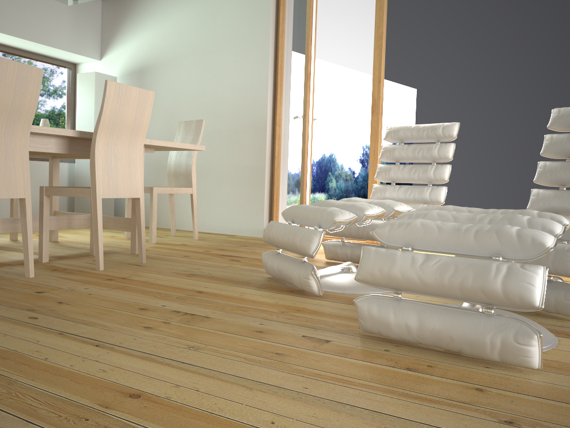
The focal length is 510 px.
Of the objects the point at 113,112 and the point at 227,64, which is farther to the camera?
the point at 227,64

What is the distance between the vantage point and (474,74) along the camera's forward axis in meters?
3.86

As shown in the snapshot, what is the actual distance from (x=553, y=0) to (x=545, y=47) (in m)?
0.32

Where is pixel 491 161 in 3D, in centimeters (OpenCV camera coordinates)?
(155, -40, 382)

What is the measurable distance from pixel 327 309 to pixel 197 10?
3844 mm

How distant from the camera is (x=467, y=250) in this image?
159 centimetres

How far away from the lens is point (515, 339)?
4.60 feet

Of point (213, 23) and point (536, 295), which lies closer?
point (536, 295)

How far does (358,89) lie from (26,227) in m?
25.3

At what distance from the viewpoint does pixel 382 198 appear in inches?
145

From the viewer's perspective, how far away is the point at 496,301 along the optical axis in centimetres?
144

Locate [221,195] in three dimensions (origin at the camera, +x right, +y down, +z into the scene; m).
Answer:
(-0.61, -0.18, 4.86)

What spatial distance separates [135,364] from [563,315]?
1.70 meters

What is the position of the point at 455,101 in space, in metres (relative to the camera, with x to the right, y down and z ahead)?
(1.32, -0.87, 3.93)

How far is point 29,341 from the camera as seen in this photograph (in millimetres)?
1550

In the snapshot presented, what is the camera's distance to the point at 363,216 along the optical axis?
2340mm

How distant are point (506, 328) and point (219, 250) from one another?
251cm

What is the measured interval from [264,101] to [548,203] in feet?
8.78

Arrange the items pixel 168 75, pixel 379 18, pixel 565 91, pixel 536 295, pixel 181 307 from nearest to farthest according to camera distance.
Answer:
pixel 536 295
pixel 181 307
pixel 565 91
pixel 379 18
pixel 168 75

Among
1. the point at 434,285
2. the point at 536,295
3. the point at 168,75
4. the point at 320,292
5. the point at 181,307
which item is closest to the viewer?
the point at 536,295

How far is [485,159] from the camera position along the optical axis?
3.84 m

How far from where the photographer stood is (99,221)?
2752 millimetres
